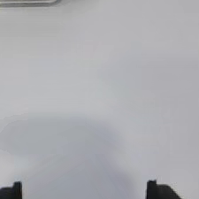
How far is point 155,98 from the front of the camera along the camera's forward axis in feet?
1.31

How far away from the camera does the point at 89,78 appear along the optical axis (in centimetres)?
41.0

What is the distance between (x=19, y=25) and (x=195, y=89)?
0.19 metres

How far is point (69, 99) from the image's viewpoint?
393 mm

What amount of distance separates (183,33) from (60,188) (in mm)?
215

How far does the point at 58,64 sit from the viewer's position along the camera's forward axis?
41.8 centimetres

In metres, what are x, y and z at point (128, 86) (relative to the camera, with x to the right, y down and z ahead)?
(0.027, -0.012, 0.406)

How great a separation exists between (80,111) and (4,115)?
0.219 ft

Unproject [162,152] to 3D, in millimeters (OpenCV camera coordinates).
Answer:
(53, 45, 363)

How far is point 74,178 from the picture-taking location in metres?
0.34

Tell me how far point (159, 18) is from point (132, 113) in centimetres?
13.1

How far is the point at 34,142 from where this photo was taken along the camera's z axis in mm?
362

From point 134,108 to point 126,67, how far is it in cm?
5.0

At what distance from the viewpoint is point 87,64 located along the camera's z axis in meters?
0.42

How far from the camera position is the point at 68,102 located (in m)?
0.39

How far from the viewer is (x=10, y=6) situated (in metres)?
0.47

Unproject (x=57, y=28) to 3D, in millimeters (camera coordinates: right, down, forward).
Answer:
(-44, -72, 448)

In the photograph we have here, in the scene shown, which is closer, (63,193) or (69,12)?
(63,193)

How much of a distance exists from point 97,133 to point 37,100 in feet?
0.21
